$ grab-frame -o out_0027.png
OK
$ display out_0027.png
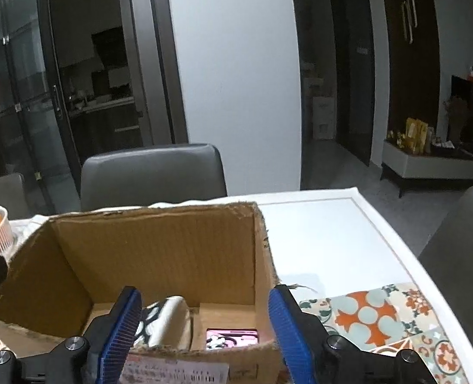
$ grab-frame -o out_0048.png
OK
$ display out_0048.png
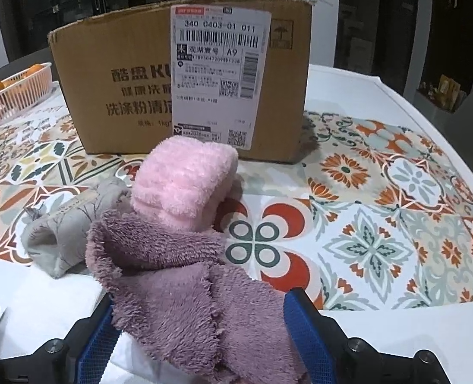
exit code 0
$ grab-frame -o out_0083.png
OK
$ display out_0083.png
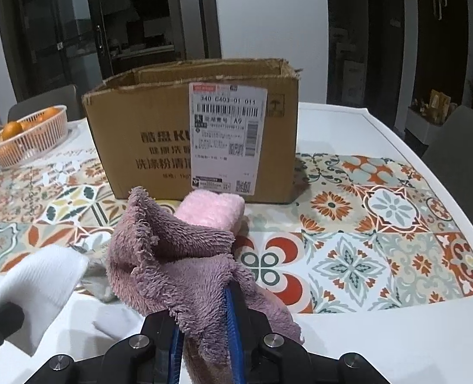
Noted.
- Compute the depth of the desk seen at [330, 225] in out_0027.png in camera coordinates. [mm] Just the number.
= 459
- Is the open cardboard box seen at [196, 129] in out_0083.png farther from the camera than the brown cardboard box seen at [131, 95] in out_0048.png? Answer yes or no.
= yes
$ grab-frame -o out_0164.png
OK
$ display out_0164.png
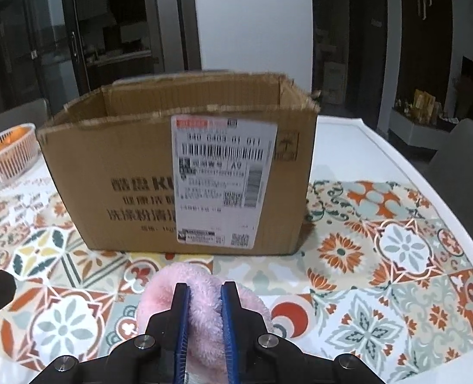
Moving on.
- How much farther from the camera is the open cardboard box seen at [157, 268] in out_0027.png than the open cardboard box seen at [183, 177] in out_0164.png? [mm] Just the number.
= 65
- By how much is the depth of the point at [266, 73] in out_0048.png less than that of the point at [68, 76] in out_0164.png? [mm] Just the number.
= 2246
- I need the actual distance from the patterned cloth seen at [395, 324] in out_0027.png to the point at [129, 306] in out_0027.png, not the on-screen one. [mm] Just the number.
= 320
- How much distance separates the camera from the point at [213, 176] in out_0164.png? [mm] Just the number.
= 204
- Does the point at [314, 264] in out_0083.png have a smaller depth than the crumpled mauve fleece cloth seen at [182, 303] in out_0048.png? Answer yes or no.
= no
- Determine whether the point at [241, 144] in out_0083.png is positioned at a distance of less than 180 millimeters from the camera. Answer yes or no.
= no
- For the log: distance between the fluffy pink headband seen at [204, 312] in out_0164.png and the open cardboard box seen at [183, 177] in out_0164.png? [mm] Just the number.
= 121
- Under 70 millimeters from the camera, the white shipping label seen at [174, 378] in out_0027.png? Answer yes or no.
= no
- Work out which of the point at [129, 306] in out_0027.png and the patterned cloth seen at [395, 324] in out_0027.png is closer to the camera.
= point at [129, 306] in out_0027.png
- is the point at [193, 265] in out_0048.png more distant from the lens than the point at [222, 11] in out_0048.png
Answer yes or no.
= no
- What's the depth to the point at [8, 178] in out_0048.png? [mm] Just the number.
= 243
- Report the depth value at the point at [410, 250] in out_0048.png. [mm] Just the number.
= 177
